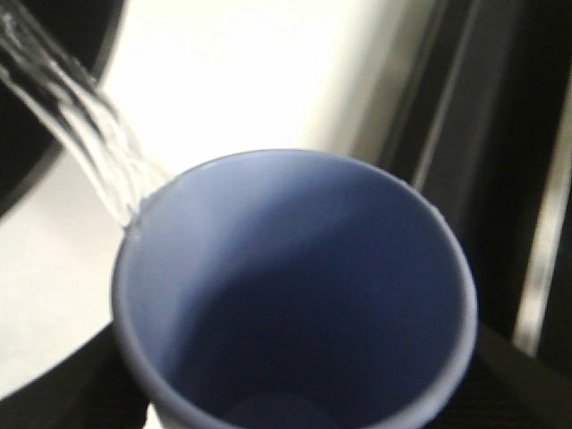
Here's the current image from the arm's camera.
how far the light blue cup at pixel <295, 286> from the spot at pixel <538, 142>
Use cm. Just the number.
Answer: 33
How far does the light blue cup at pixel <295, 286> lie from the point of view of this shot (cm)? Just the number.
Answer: 13
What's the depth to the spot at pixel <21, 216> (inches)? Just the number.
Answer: 14
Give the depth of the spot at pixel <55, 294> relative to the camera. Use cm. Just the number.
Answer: 34
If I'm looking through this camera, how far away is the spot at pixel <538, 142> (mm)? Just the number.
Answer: 373
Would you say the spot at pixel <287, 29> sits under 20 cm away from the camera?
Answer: no
